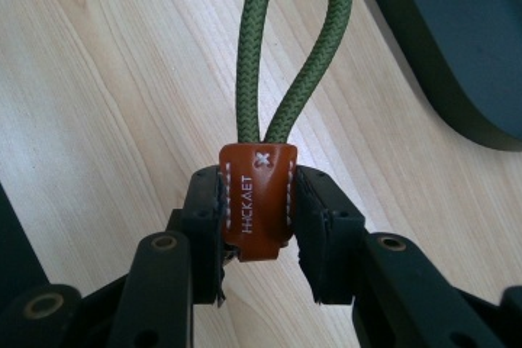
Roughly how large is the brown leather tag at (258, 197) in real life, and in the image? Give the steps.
Real size ≈ 3.5 cm
Endpoints: (258, 144), (258, 260)
Apparent size = 260 - 144 = 116 px
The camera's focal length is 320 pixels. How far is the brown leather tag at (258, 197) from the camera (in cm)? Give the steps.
Depth = focal length * real size / apparent size = 320 * 3.5 / 116 = 9.7 cm
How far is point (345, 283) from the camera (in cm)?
7.5
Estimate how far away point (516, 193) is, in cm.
22.3
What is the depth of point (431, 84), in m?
0.212
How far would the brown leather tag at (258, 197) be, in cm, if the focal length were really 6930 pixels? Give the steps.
Depth = focal length * real size / apparent size = 6930 * 3.5 / 116 = 209.1 cm
